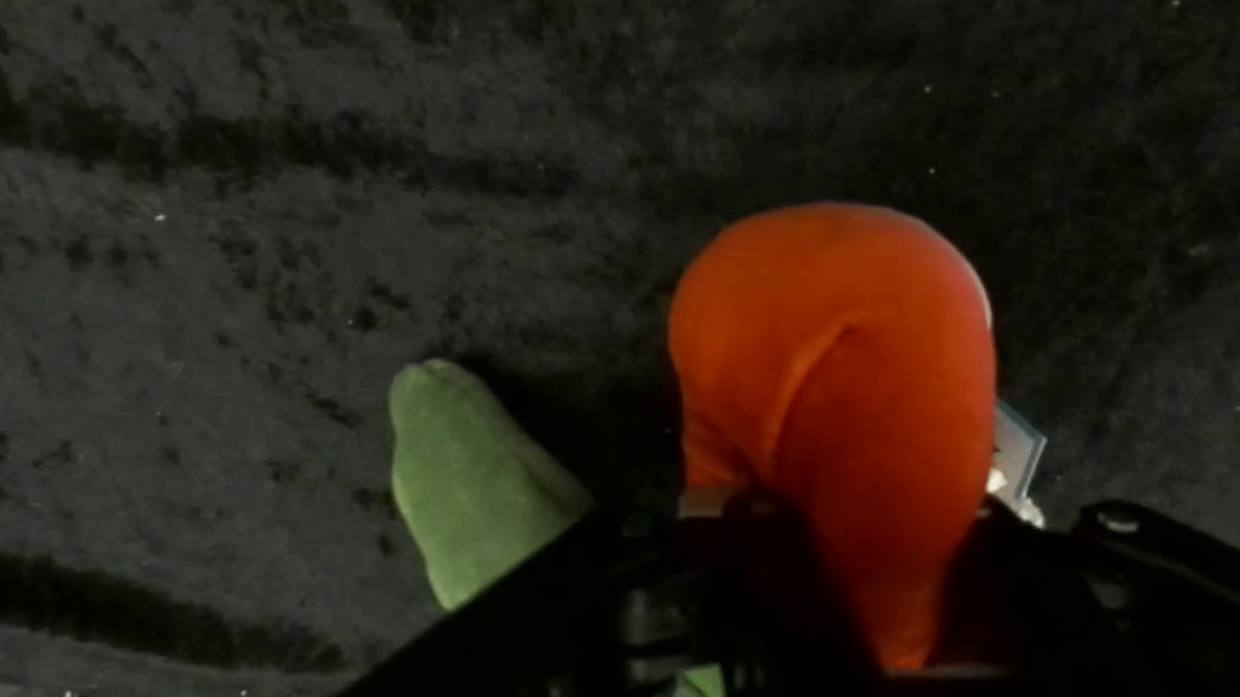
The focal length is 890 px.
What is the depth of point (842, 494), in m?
0.12
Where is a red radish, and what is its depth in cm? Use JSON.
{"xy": [838, 320], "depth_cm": 12.6}
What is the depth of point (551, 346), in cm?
21.4
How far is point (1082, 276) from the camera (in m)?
0.21
